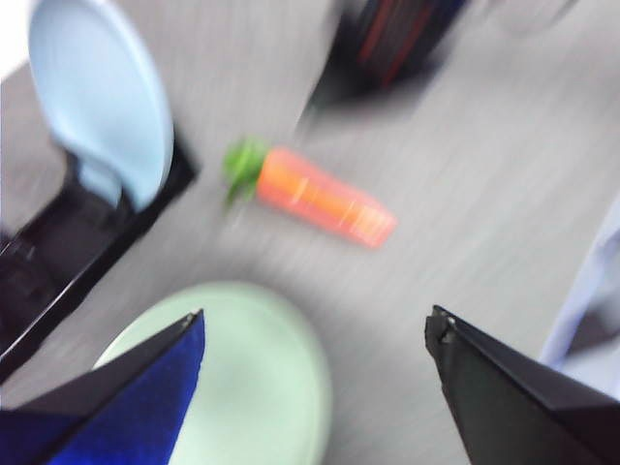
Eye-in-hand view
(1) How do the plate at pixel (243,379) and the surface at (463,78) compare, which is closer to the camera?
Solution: In the comparison between the plate at pixel (243,379) and the surface at (463,78), the closer to the camera is the plate at pixel (243,379).
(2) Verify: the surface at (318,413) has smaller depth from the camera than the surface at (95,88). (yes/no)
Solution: yes
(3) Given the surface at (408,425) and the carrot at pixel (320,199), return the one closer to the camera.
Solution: Of the two, the surface at (408,425) and the carrot at pixel (320,199), the one nearest the camera is the surface at (408,425).
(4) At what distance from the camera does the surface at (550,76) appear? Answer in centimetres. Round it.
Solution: The camera sees the surface at (550,76) at a depth of 45 centimeters.
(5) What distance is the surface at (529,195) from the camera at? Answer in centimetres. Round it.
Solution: The z-distance from the camera to the surface at (529,195) is 39 centimeters.
